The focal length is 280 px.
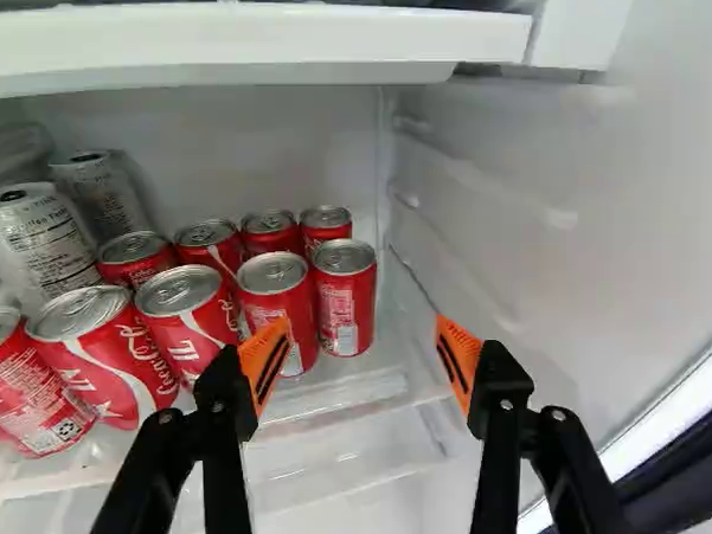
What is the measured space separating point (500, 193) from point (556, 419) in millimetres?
150

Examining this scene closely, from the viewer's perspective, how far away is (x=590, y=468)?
8.8 centimetres

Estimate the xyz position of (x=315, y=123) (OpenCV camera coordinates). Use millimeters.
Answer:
(-50, -181, 363)

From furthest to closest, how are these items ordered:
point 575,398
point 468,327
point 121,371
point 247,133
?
1. point 247,133
2. point 468,327
3. point 121,371
4. point 575,398

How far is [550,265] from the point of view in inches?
6.67

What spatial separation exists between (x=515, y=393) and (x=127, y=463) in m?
0.15

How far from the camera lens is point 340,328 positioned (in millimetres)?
248

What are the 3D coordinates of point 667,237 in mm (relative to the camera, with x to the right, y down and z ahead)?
(130, -12, 111)

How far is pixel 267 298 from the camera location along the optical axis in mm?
204

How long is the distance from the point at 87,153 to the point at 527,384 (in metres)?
0.45

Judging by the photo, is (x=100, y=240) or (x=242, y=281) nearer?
(x=242, y=281)

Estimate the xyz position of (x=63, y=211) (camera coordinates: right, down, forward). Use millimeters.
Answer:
(-222, -42, 216)

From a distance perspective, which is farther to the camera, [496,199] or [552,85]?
[496,199]

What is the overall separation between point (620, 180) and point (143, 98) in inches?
16.51

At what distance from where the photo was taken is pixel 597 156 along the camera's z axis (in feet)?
0.44

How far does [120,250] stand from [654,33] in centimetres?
35.9

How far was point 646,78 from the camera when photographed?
110 mm

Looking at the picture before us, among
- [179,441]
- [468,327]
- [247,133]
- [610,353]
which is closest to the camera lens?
[179,441]

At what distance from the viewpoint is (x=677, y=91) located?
10.1 centimetres

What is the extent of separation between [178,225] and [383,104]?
31.1 centimetres

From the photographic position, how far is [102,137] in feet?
1.03

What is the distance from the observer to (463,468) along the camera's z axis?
0.31m

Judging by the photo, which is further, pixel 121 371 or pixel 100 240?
pixel 100 240
